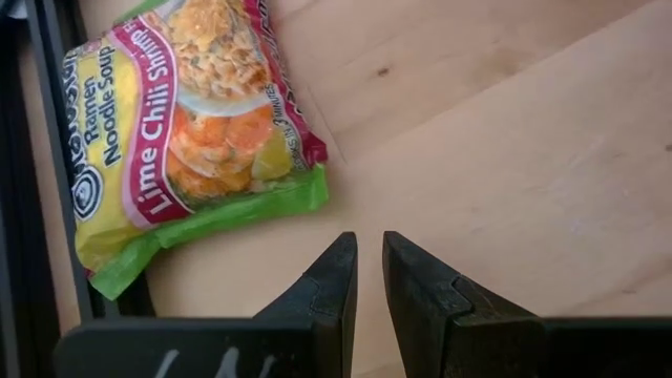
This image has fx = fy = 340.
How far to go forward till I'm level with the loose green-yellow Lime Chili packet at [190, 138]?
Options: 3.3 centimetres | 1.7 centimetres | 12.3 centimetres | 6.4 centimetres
3.3 centimetres
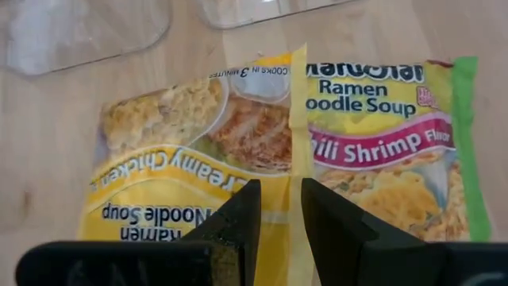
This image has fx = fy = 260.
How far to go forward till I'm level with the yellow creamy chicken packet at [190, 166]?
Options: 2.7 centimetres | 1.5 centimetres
1.5 centimetres
